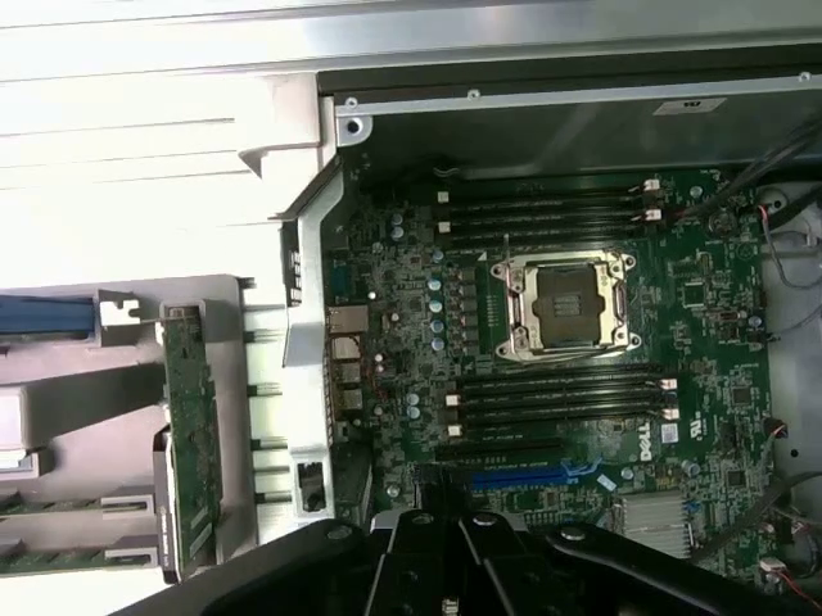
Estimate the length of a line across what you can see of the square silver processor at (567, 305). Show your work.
True size: about 8.3 cm
Edges: (507, 309), (625, 302)
Apparent size = sqrt((625 - 507)^2 + (309 - 302)^2) = 118 px
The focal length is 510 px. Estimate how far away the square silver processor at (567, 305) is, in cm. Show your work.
Distance from the camera = focal length * true size / apparent size = 510 * 8.3 / 118 = 35.9 cm
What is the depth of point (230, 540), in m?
0.345
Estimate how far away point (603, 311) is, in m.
0.352
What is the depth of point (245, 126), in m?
0.207
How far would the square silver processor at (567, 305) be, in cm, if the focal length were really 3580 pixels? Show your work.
Distance from the camera = focal length * true size / apparent size = 3580 * 8.3 / 118 = 251.8 cm
